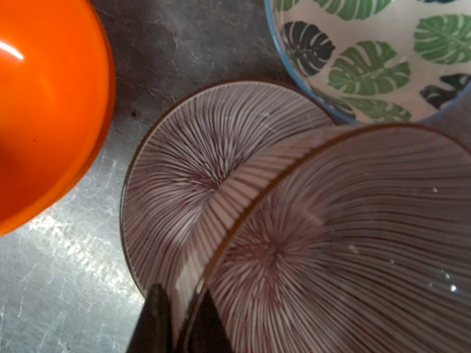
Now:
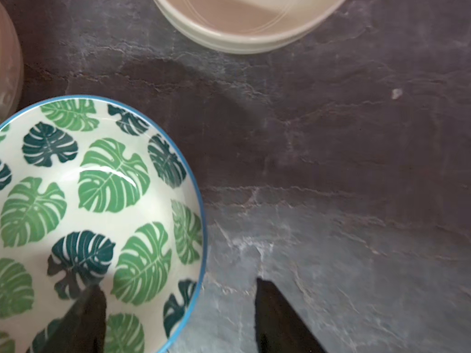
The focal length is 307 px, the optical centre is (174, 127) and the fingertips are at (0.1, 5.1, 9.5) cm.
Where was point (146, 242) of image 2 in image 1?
[364, 55]
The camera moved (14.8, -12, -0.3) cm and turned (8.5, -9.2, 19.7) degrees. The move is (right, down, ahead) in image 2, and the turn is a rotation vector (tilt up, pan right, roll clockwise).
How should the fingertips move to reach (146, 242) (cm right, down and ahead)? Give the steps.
Match in image 1: (364, 55)
Lens distortion: small
With the camera's turn undone = (364, 55) rotated by (-8.5, 9.2, -19.7) degrees = (397, 23)
Shift in x = 397 - 146 = 251 px
Pixels from centre = 397 - 174 = 223 px
Depth = (focal length · move right - pixels from centre · move ahead) / shift = (307 · 14.8 - 223 · (-0.3)) / 251 = (4543.6 - (-66.9)) / 251 = 4610.5 / 251 = 18.4 cm
Right of the camera ≈ -1.7 cm
Down from the camera ≈ 6.4 cm
From the fingertips = (right, down, depth) - fingertips = (-1.7, 6.4, 18.4) - (0.1, 5.1, 9.5) = (-1.8, 1.3, 8.9) cm
Between the fingers? no
